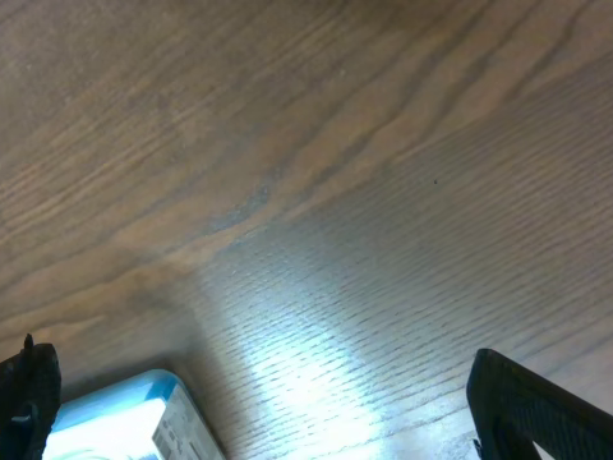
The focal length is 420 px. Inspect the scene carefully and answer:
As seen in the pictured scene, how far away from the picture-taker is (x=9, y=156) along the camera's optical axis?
0.255m

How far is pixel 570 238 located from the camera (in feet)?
0.842

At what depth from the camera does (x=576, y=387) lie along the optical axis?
0.906 feet

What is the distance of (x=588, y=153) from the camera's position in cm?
24.7

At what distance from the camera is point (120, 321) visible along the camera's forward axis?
0.277 metres

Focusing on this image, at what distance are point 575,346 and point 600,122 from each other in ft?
0.439

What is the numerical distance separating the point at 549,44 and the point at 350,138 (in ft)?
0.378

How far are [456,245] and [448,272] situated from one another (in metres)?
0.017

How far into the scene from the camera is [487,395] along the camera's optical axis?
0.302 feet

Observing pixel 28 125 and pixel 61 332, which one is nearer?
pixel 28 125

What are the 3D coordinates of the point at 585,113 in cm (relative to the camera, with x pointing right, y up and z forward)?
(15.2, 6.4, 24.3)

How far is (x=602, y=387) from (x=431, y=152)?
7.17 inches

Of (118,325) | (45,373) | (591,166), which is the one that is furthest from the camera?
(118,325)

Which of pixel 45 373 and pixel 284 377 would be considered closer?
pixel 45 373

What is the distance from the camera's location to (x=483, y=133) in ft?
0.807

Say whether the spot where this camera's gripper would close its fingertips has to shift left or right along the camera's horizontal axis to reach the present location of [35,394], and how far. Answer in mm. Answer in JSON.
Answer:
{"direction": "left", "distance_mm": 46}

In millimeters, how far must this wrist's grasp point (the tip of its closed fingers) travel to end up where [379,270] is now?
179

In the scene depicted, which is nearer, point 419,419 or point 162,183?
point 162,183

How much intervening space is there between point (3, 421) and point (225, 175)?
7.73 inches

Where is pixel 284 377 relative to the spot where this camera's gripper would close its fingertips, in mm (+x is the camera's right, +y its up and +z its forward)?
(-6, -66, 187)

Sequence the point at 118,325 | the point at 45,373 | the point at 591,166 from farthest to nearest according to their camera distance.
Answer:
the point at 118,325 > the point at 591,166 > the point at 45,373

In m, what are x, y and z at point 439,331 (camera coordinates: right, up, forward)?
(0.083, -0.064, 0.271)

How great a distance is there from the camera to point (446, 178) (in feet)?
0.826

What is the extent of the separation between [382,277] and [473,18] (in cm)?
15.4

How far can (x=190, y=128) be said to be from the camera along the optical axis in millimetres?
249

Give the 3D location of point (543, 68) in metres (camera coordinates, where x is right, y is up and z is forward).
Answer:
(0.128, 0.088, 0.238)

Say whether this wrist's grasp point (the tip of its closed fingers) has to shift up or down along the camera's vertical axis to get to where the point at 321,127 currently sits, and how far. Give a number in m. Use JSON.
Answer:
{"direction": "up", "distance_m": 0.095}
